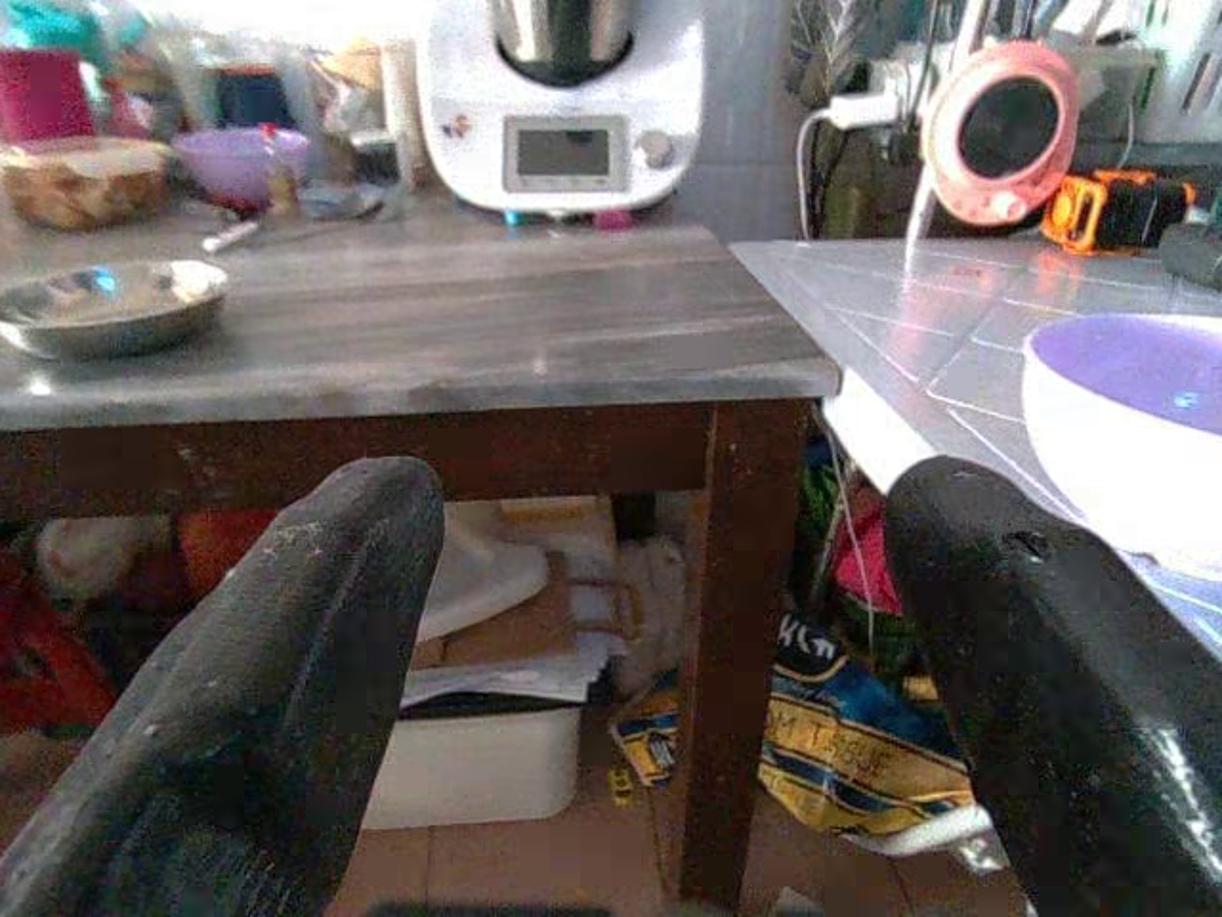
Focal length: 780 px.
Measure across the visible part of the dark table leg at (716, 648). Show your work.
Real size ~ 5.9 cm
Endpoints: (686, 644), (771, 657)
Apparent size = sqrt((771 - 686)**2 + (657 - 644)**2) = 86 px
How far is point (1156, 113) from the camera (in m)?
0.703
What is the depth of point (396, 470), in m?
0.091
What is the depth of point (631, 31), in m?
0.765
